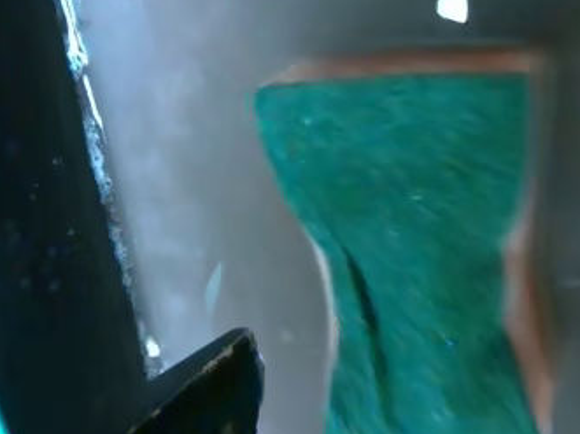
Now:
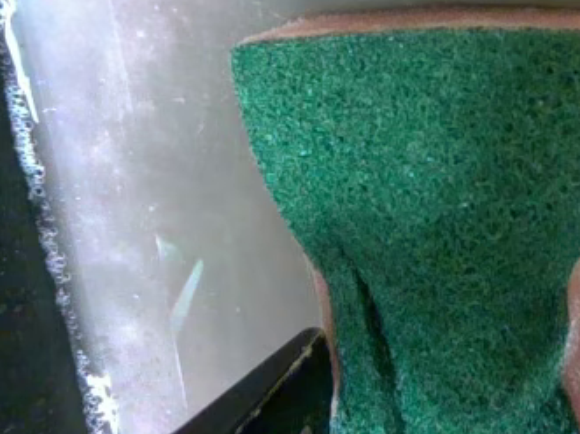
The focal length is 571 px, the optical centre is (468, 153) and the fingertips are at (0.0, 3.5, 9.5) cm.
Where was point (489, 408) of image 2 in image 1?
[445, 345]
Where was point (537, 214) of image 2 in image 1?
[469, 203]
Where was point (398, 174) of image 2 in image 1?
[369, 177]
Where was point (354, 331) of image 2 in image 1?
[346, 291]
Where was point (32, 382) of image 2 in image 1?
[107, 344]
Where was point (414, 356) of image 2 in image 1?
[389, 308]
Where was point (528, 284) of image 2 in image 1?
[467, 254]
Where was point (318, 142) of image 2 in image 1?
[313, 157]
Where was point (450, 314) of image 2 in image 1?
[412, 277]
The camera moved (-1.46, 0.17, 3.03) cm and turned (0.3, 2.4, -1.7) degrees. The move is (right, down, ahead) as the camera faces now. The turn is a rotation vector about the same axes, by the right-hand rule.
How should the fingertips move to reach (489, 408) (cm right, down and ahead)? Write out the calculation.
Match in image 1: (445, 345)
Lens distortion: small
Corrected for the turn = (445, 345) rotated by (-0.3, -2.4, 1.7) degrees = (415, 348)
Parallax in x = 415 − 489 = -74 px
Pixels from centre = 415 − 468 = -53 px
Depth = (focal length × move right − pixels from centre × move ahead) / parallax = (571 × (-1.46) − (-53) × 3.03) / (-74) = (-833.66 − (-160.59)) / (-74) = -673.07 / (-74) = 9.1 cm
Right of the camera = (x − centre x) × depth / focal length = (489 − 468) × 9.1 / 571 = 0.3 cm
Down from the camera = (y − centre y) × depth / focal length = (408 − 153) × 9.1 / 571 = 4.1 cm
From the fingertips = (right, down, depth) − fingertips = (0.3, 4.1, 9.1) − (0.0, 3.5, 9.5) = (0.3, 0.6, -0.4) cm
Between the fingers? yes
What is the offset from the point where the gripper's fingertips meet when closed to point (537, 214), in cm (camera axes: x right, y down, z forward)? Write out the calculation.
Match in image 1: (469, 203)
Lens distortion: small
Corrected for the turn = (469, 203) rotated by (-0.3, -2.4, 1.7) degrees = (444, 206)
Parallax in x = 444 − 537 = -93 px
Pixels from centre = 444 − 468 = -24 px
Depth = (focal length × move right − pixels from centre × move ahead) / parallax = (571 × (-1.46) − (-24) × 3.03) / (-93) = (-833.66 − (-72.72)) / (-93) = -760.94 / (-93) = 8.2 cm
Right of the camera = (x − centre x) × depth / focal length = (537 − 468) × 8.2 / 571 = 1.0 cm
Down from the camera = (y − centre y) × depth / focal length = (214 − 153) × 8.2 / 571 = 0.9 cm
From the fingertips = (right, down, depth) − fingertips = (1.0, 0.9, 8.2) − (0.0, 3.5, 9.5) = (1.0, -2.6, -1.3) cm
Between the fingers? no
